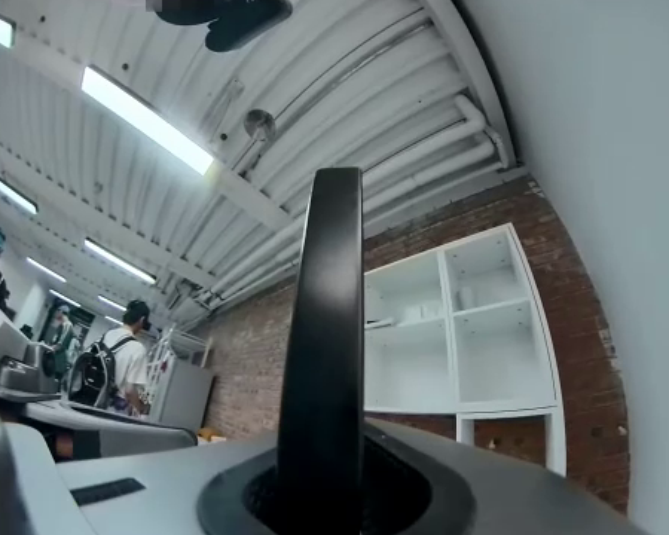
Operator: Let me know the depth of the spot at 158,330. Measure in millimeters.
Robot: 3769 millimeters
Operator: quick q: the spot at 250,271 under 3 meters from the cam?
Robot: Yep
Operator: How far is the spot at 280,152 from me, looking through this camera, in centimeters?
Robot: 154.3 centimeters
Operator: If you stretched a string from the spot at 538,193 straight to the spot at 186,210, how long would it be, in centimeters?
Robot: 290.4 centimeters
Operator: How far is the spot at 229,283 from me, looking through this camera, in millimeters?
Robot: 2667 millimeters
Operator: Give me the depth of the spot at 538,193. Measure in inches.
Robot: 37.5 inches
